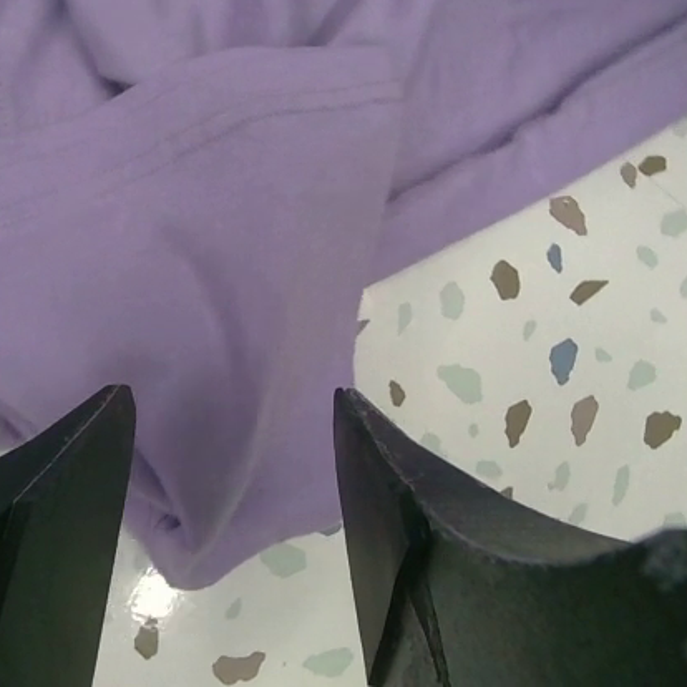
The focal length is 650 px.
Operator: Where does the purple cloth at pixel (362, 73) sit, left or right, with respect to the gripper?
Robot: Right
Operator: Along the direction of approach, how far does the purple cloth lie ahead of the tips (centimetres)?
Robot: Roughly 11.4 centimetres
